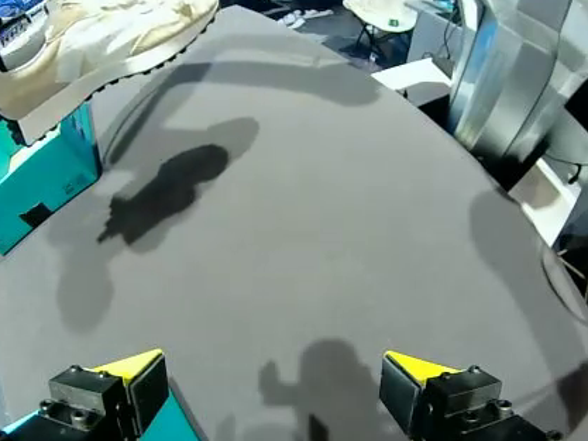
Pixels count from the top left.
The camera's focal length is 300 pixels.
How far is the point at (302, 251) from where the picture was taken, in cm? In camera coordinates, the point at (302, 251) has a depth of 39.8 cm.
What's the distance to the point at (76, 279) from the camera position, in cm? The depth of the point at (76, 279) is 38.2 cm.
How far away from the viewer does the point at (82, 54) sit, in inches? The camera sees the point at (82, 54) at a depth of 8.1 in.
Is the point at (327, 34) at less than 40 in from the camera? No
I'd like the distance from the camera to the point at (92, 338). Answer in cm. The point at (92, 338) has a depth from the camera of 33.5 cm.
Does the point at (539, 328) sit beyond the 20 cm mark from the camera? Yes
